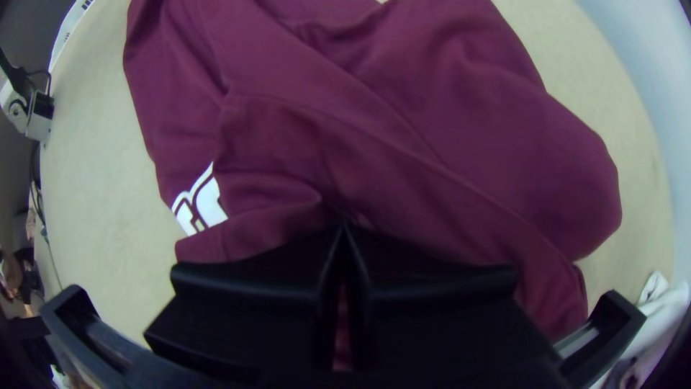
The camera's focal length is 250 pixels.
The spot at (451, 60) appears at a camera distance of 10.2 centimetres.
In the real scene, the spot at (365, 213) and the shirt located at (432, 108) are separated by 5.6 centimetres, point to point.
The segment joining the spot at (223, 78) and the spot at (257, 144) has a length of 4.6 centimetres.
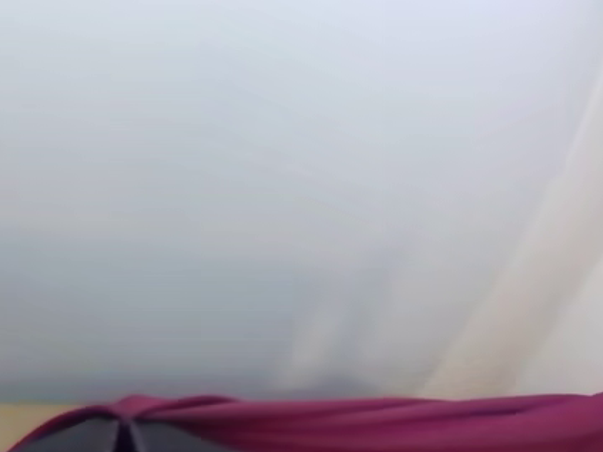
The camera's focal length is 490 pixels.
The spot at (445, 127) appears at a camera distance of 79.8 centimetres.
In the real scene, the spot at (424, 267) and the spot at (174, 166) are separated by 57.3 centimetres, point to point.
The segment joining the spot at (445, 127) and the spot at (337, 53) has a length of 26.9 centimetres.
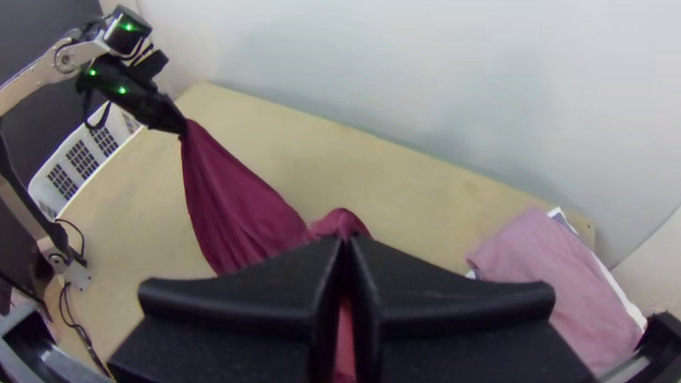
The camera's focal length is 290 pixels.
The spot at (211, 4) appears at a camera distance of 64.3 centimetres.
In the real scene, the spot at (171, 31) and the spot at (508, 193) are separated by 115.2 centimetres, point to point.
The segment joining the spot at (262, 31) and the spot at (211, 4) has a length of 20.3 centimetres.
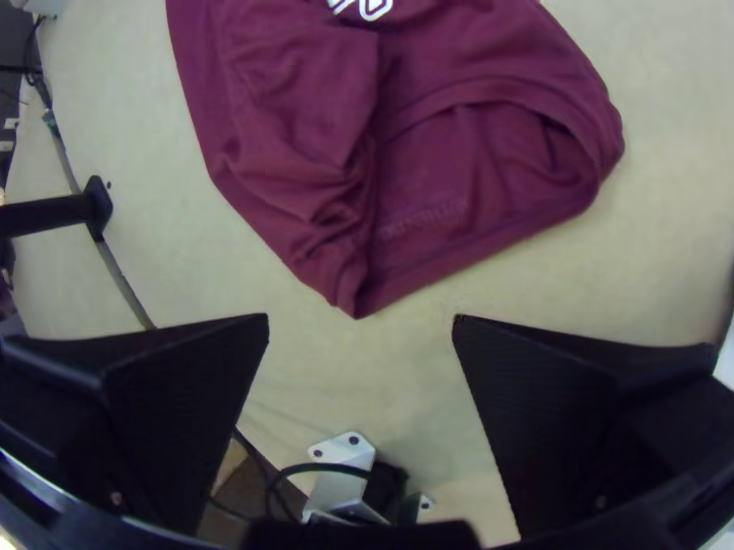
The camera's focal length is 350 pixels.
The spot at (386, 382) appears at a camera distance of 23.4 centimetres.
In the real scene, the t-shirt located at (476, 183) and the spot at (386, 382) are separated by 14.2 centimetres, point to point.
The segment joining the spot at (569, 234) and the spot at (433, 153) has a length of 9.4 centimetres.
